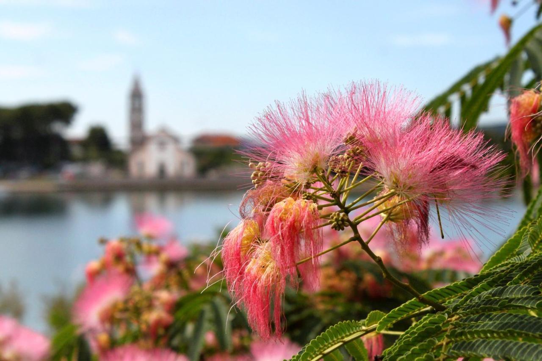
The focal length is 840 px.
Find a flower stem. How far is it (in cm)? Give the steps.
Pixel: (379, 259)
Opposite edges: (319, 177), (437, 310)
Apparent span = sqrt((437 - 319)**2 + (310 - 177)**2) = 178 px
Physical span ~ 8.4 cm
Depth = focal length * physical span / apparent span = 840 * 8.4 / 178 = 39.6 cm
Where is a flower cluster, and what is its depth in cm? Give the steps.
Pixel: (338, 169)
Opposite edges: (222, 249), (475, 132)
Apparent span = sqrt((475 - 222)**2 + (249 - 132)**2) = 279 px
Physical span ~ 13.6 cm
Depth = focal length * physical span / apparent span = 840 * 13.6 / 279 = 40.9 cm
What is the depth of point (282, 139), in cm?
41.8
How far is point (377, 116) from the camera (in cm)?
40.9
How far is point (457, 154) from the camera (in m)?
0.404
